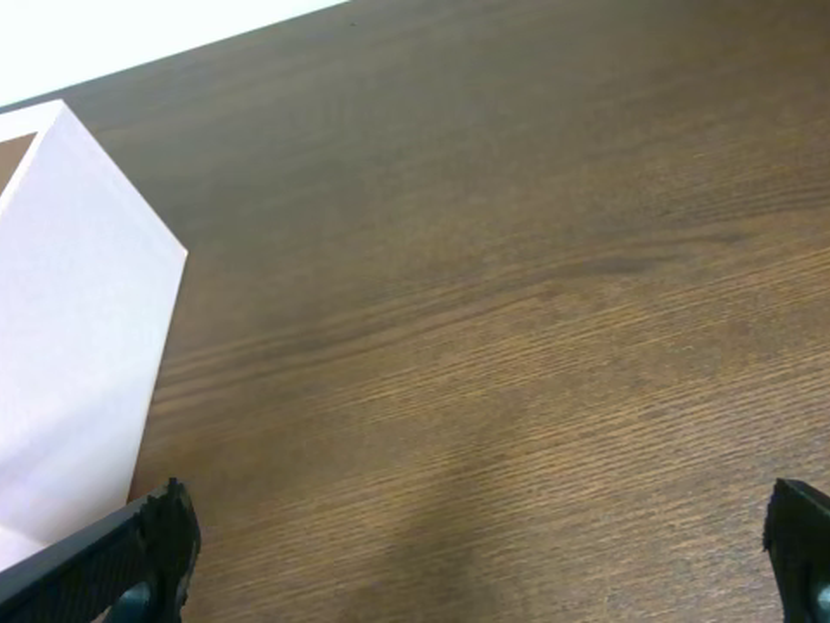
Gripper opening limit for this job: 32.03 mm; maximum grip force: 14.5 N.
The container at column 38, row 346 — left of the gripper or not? Yes.
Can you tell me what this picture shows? A mostly bare brown wood-grain surface with a white box-like object partly in view at the left and two black gripper tips at the lower corners.
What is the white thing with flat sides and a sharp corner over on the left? Part of a white box
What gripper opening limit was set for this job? The gripper opening limit is 32.03 mm.
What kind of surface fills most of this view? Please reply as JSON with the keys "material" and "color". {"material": "wood grain", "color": "brown"}
